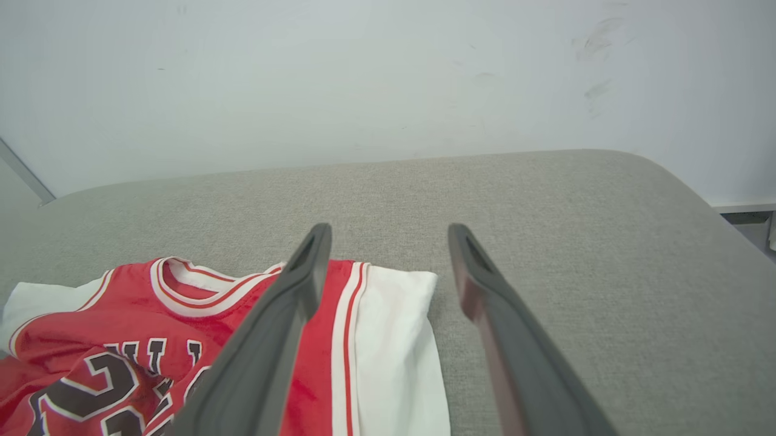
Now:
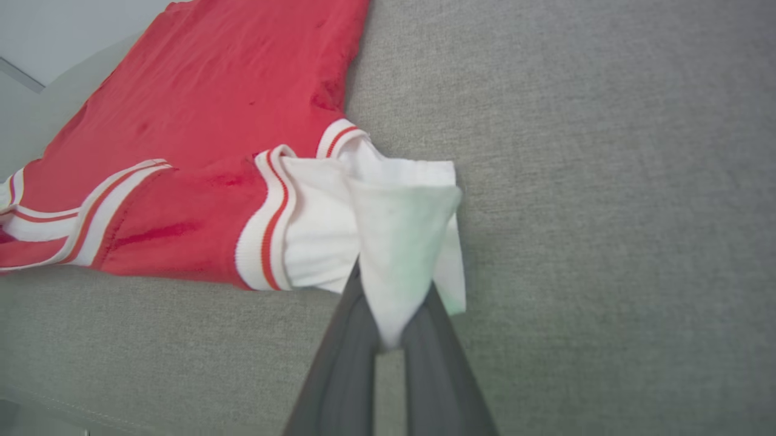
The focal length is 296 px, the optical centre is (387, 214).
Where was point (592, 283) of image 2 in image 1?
out of view
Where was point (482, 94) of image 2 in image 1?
[459, 363]
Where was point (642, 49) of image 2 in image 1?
[568, 344]
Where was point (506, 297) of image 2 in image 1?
out of view
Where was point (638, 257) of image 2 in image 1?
out of view
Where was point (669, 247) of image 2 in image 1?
out of view
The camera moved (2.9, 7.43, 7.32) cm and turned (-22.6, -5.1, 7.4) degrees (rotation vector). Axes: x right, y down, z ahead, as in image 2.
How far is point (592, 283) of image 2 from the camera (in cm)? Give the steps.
Same point in image 1: out of view, so can't triangulate
Depth by eye ~ 11.2 cm
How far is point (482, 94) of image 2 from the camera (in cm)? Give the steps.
Same point in image 1: (459, 363)
Lens distortion: small
Corrected for the turn = (459, 363) rotated by (22.6, 5.1, -7.4) degrees = (489, 227)
Disparity in y = 227 - 94 = 133 px
Pixels from centre = 227 - 214 = 13 px
Depth = (focal length * move down - pixels from centre * move ahead) / disparity = (296 * 7.43 - 13 * 7.32) / 133 = (2199.28 - 95.16) / 133 = 2104.12 / 133 = 15.8 cm
